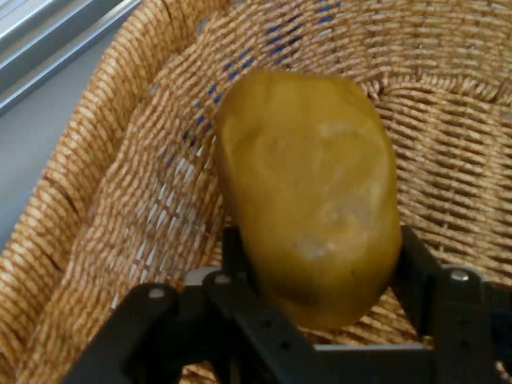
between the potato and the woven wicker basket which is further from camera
The woven wicker basket

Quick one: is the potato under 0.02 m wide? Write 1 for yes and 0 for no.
0

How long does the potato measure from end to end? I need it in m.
Around 0.076 m

